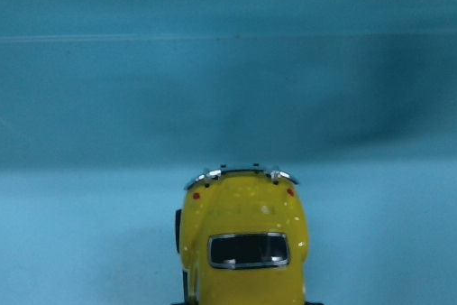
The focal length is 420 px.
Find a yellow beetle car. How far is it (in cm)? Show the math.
Location: (242, 228)
Edge pixels: (184, 278), (303, 278)
Apparent size = 303 − 184 = 119 px
True size ≈ 4.2 cm
Distance = focal length × true size ÷ apparent size = 420 × 4.2 ÷ 119 = 14.8 cm
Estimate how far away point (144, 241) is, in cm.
20.0
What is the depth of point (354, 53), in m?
0.18
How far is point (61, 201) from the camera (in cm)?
19.3
